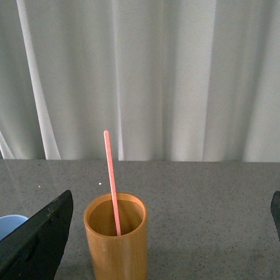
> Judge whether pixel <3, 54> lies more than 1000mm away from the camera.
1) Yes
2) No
2) No
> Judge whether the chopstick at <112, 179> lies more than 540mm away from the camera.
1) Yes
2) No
2) No
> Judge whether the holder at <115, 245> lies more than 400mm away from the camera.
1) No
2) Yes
1) No
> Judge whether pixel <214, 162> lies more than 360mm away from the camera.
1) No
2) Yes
2) Yes
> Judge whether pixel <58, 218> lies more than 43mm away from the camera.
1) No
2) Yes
2) Yes
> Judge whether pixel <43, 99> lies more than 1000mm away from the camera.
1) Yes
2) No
2) No
